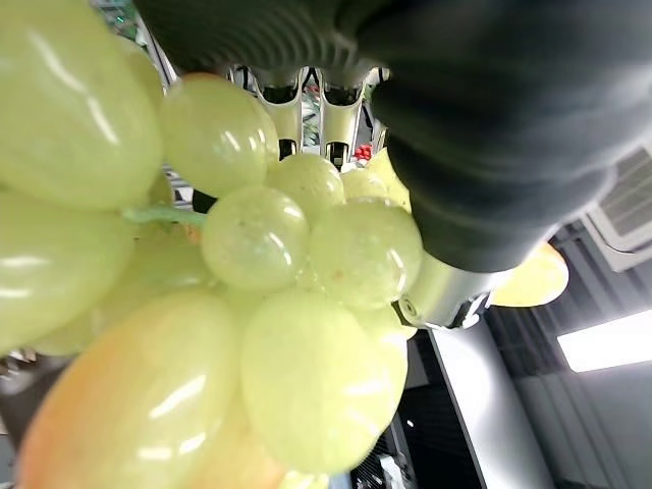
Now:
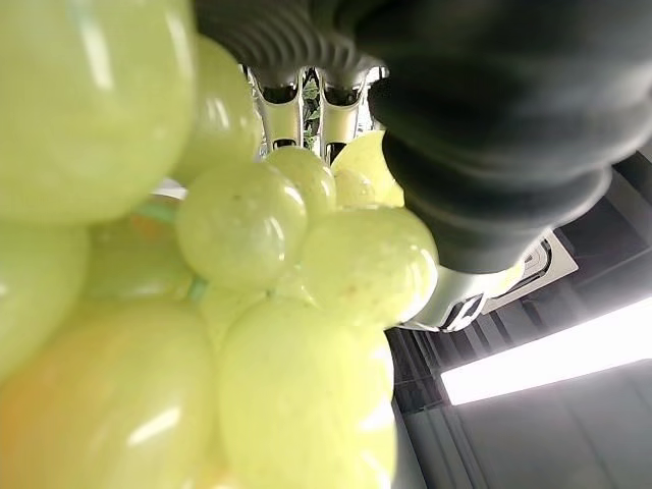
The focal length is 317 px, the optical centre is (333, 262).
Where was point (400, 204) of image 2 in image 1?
hidden
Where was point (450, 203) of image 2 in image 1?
on the gripper
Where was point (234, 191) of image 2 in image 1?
moved
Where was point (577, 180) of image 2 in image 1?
on the gripper
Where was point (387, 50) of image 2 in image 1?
on the gripper
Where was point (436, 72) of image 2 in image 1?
on the gripper
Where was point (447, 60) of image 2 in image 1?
on the gripper
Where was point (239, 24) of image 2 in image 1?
on the gripper
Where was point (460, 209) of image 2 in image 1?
on the gripper
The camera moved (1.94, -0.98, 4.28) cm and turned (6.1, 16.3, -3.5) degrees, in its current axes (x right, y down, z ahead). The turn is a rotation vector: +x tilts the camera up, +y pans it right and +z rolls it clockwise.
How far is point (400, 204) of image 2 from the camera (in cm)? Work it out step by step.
Same point in image 1: hidden, so can't triangulate
Estimated depth ≈ 14.0 cm
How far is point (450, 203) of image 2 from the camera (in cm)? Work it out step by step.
Same point in image 1: it moves with the camera, so can't triangulate
Estimated depth ≈ 7.1 cm
